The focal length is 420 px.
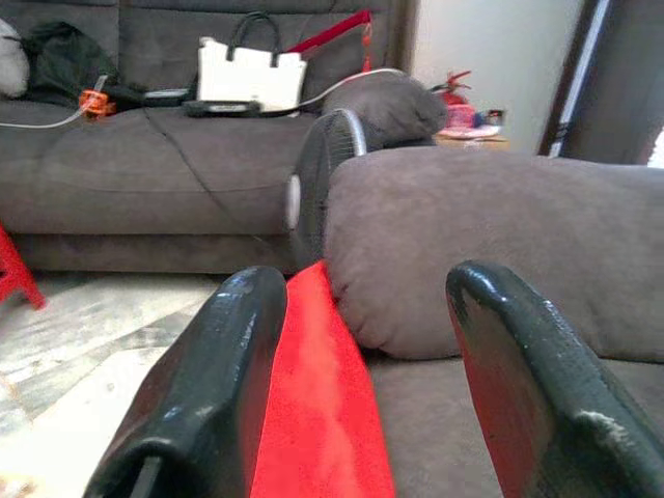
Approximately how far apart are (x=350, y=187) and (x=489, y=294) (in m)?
0.394

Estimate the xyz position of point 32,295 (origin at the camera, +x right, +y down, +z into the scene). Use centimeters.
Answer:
(-75.2, 13.3, 105.4)

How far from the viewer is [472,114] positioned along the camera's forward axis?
1183 millimetres

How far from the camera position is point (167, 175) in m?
0.946

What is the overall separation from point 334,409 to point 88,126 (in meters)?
1.047

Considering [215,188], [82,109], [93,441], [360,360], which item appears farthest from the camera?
[82,109]

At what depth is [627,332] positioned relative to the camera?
392mm

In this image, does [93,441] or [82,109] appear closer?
[93,441]

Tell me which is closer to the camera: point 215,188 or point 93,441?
point 93,441

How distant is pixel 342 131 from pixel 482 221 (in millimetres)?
360

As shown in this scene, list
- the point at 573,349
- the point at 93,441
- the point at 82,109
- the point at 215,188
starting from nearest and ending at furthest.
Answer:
the point at 573,349 < the point at 93,441 < the point at 215,188 < the point at 82,109

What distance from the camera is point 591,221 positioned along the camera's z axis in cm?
41.7

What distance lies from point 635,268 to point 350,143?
42.5 centimetres

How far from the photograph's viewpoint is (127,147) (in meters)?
0.961

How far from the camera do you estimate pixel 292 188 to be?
30.58 inches

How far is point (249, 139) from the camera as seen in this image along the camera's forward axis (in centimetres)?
98.8

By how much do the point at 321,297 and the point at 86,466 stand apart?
632 mm

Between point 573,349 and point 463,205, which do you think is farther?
point 463,205

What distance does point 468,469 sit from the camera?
0.976ft

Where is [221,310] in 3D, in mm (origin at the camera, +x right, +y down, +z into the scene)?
(-19, 12, 73)

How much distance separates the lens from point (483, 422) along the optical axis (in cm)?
8.5

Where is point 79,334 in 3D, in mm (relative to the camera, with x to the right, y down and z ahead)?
(-606, 222, 1006)

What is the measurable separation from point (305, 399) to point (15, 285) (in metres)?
1.018
